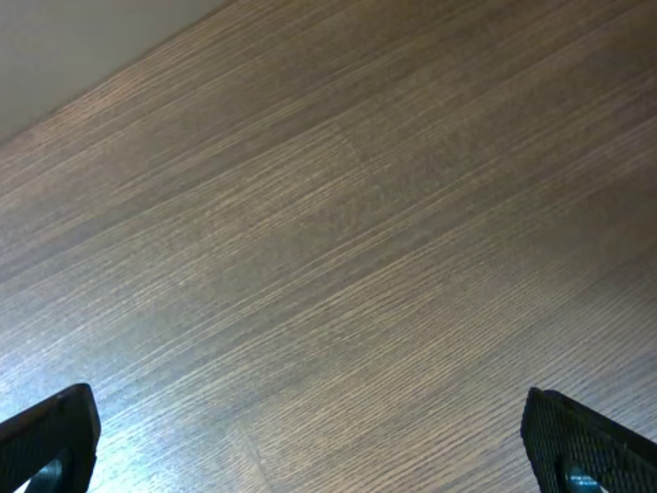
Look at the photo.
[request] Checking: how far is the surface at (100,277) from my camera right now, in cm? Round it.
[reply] The camera is 33 cm from the surface at (100,277).
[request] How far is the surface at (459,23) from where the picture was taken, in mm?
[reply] Around 356 mm.
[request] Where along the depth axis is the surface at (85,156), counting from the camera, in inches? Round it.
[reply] I'd say 14 in.
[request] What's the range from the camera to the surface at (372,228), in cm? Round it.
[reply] 33 cm, roughly.
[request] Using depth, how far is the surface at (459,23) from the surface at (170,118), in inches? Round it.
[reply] Just about 10 in.
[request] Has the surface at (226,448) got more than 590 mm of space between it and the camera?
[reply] no
